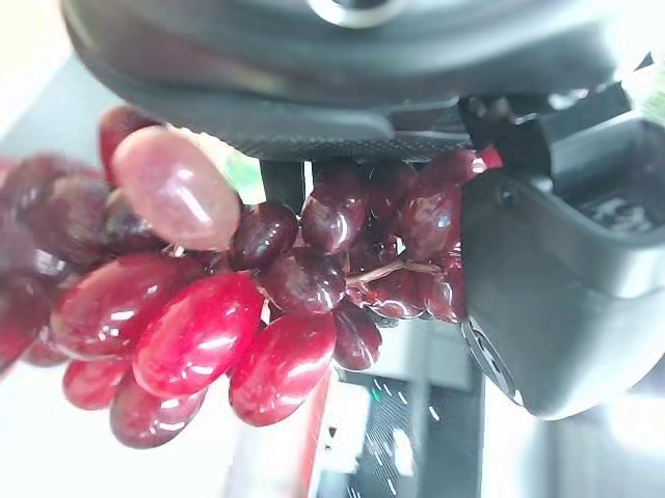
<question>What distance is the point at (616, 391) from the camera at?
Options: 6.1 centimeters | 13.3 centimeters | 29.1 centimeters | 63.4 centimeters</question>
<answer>6.1 centimeters</answer>
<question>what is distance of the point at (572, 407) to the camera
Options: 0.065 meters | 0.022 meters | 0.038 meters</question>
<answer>0.065 meters</answer>
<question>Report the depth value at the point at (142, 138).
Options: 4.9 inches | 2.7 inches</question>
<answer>2.7 inches</answer>
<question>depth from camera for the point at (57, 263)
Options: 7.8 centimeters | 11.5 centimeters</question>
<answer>7.8 centimeters</answer>
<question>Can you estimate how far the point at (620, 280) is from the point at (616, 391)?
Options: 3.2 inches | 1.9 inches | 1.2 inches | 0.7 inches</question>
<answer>1.2 inches</answer>
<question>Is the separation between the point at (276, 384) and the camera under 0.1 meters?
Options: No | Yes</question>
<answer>Yes</answer>
